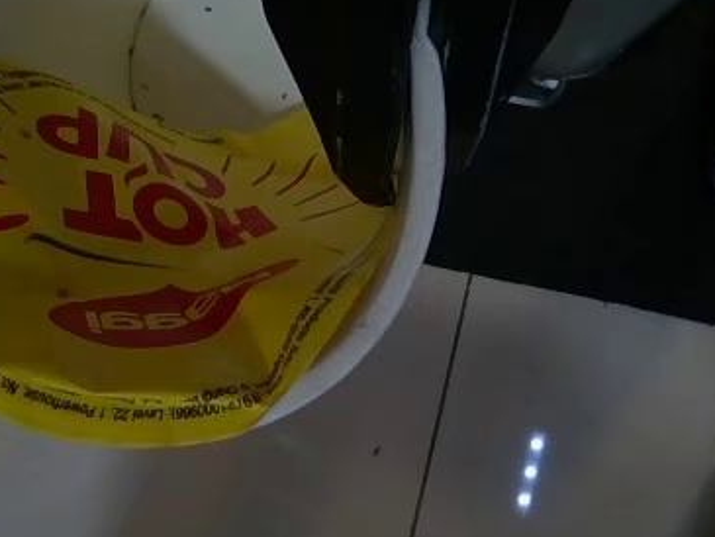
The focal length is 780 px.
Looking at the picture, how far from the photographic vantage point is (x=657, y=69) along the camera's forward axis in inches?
25.58

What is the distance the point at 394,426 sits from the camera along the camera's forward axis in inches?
26.48

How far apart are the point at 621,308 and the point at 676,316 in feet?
0.152

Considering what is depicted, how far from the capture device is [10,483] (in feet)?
2.160

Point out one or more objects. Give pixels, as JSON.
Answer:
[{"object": "yellow noodle cup", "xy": [108, 151]}]

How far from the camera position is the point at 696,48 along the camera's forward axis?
25.52 inches

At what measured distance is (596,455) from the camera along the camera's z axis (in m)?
0.673

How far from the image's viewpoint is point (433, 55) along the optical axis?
71 millimetres

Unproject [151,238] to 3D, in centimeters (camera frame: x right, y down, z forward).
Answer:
(-3.5, -0.5, 12.9)

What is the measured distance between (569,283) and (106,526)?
0.450 m

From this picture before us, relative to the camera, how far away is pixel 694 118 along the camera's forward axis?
2.142ft

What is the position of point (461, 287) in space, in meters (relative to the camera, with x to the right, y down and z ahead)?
(0.087, 0.016, 0.666)

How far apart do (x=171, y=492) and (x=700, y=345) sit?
0.471m

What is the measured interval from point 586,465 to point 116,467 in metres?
0.406

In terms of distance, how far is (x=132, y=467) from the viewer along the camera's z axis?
66.4cm
